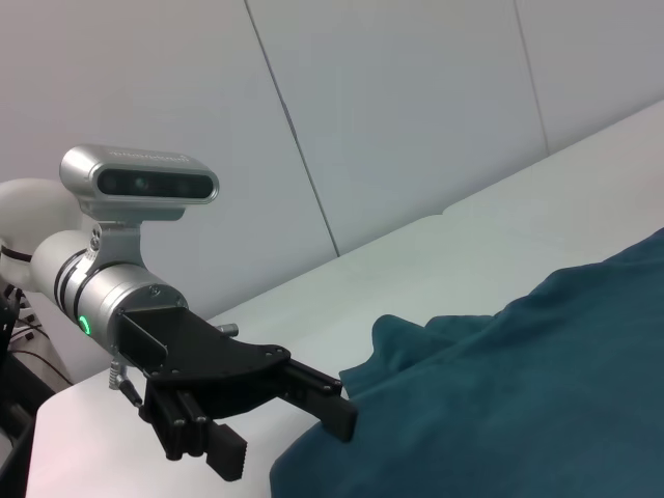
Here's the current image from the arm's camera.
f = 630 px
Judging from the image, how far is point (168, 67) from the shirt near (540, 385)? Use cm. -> 58.7
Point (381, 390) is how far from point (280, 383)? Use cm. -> 14.2
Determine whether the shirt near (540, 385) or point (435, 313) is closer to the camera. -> shirt near (540, 385)
